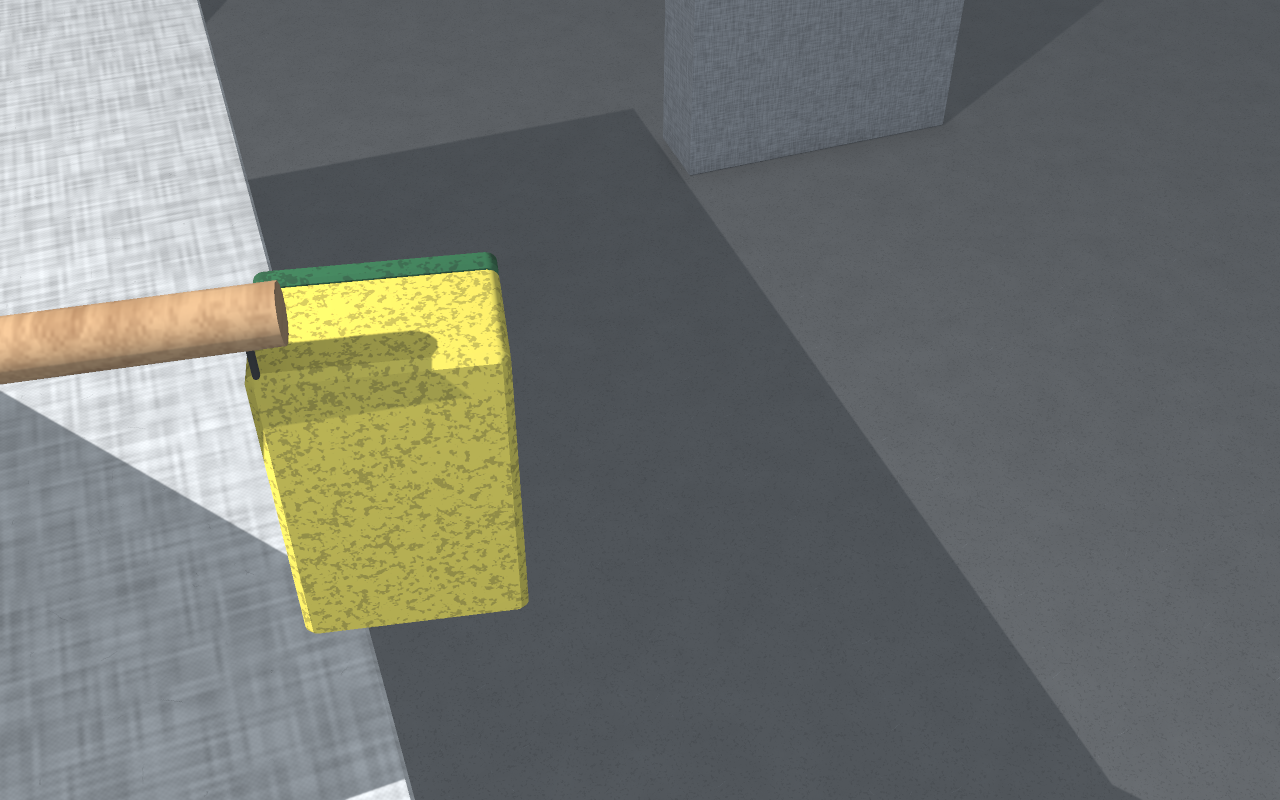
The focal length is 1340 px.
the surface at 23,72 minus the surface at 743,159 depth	-126 centimeters.
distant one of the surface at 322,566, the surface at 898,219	The surface at 898,219.
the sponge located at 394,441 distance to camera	30 centimeters.
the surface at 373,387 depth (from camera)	29 centimeters.
